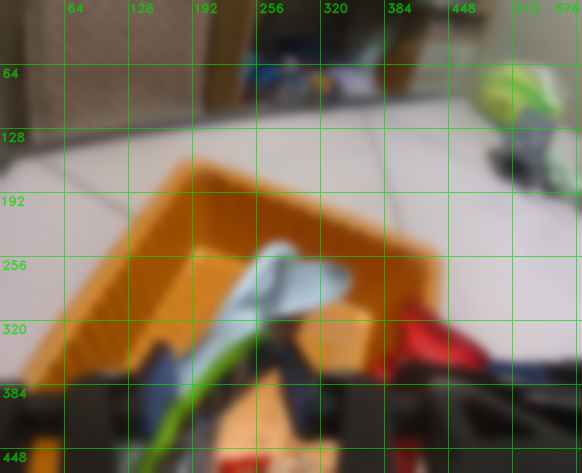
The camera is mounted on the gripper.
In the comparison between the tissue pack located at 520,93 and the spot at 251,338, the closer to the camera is the spot at 251,338.
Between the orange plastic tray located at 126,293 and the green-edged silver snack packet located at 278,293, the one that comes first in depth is the green-edged silver snack packet.
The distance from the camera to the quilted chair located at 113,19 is 895 mm.
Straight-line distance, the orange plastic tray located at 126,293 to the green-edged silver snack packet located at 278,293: 166 mm.
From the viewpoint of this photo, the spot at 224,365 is 141 mm away.
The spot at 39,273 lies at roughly 329 mm from the camera.
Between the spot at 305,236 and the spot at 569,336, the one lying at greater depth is the spot at 569,336.
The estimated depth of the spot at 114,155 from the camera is 447 mm.
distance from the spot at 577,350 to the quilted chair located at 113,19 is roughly 1013 mm
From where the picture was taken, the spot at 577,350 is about 417 mm away.
